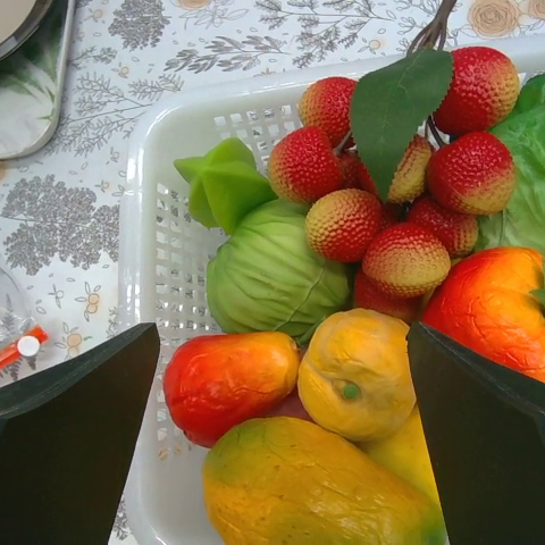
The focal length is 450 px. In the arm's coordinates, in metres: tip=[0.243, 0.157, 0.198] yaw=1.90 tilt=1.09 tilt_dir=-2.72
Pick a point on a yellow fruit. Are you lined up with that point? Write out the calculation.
Yellow fruit: at (354, 375)
Spot straight below the gripper: (305, 345)
Offset right in the picture ≈ 0.022 m
Offset up in the picture ≈ -0.013 m
Picture right, in the arm's axes = (cos(yaw), sin(yaw)) = (cos(1.90), sin(1.90)) = (-0.323, 0.946)
Picture up, in the arm's axes = (-sin(yaw), cos(yaw)) = (-0.946, -0.323)
Move = offset right × picture right + offset up × picture up = 0.022 × (-0.323, 0.946) + (-0.013) × (-0.946, -0.323) = (0.005, 0.025) m
New position = tip + move = (0.243, 0.157) + (0.005, 0.025) = (0.248, 0.182) m
Distance to move = √(0.005² + 0.025²) = 0.025 m
Lined up (within 0.02 m)? 0.025 ≥ 0.02, so no
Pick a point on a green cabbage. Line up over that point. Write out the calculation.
Green cabbage: at (268, 283)
Spot straight below the gripper: (305, 345)
Offset right in the picture ≈ -0.023 m
Offset up in the picture ≈ 0.034 m
Picture right, in the arm's axes = (cos(yaw), sin(yaw)) = (cos(1.90), sin(1.90)) = (-0.323, 0.946)
Picture up, in the arm's axes = (-sin(yaw), cos(yaw)) = (-0.946, -0.323)
Move = offset right × picture right + offset up × picture up = -0.023 × (-0.323, 0.946) + 0.034 × (-0.946, -0.323) = (-0.025, -0.033) m
New position = tip + move = (0.243, 0.157) + (-0.025, -0.033) = (0.218, 0.124) m
Distance to move = √((-0.025)² + (-0.033)²) = 0.041 m
Lined up to begin with (within 0.02 m)? 0.041 ≥ 0.02, so no
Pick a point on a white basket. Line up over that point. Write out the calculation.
White basket: at (165, 254)
Spot straight below the gripper: (305, 345)
Offset right in the picture ≈ -0.092 m
Offset up in the picture ≈ 0.058 m
Picture right, in the arm's axes = (cos(yaw), sin(yaw)) = (cos(1.90), sin(1.90)) = (-0.323, 0.946)
Picture up, in the arm's axes = (-sin(yaw), cos(yaw)) = (-0.946, -0.323)
Move = offset right × picture right + offset up × picture up = -0.092 × (-0.323, 0.946) + 0.058 × (-0.946, -0.323) = (-0.025, -0.106) m
New position = tip + move = (0.243, 0.157) + (-0.025, -0.106) = (0.218, 0.051) m
Distance to move = √((-0.025)² + (-0.106)²) = 0.109 m
Lined up to begin with (within 0.02 m)? 0.109 ≥ 0.02, so no
